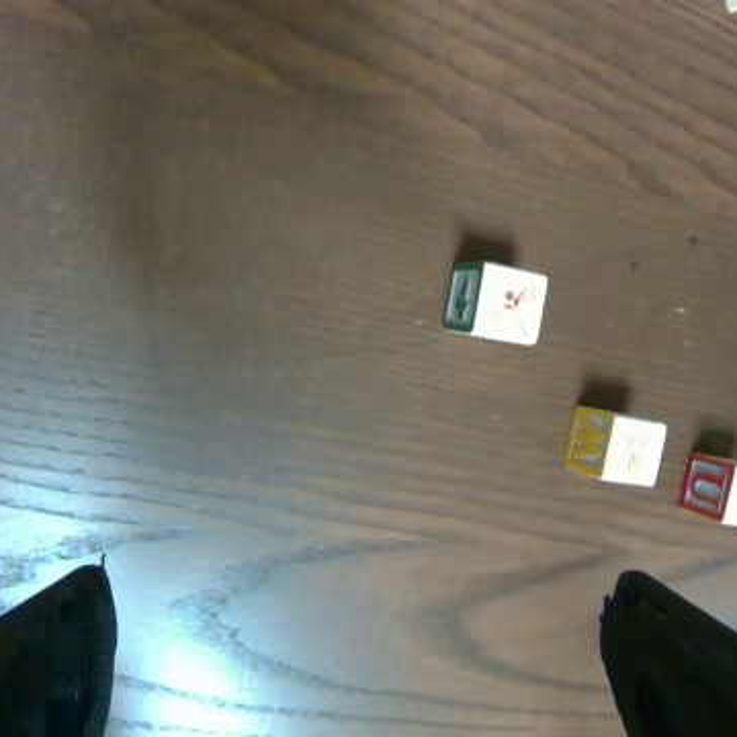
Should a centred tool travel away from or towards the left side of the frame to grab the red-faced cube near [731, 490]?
Away from
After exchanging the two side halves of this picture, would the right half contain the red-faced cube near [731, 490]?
No
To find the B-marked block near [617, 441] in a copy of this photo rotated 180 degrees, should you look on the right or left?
Left
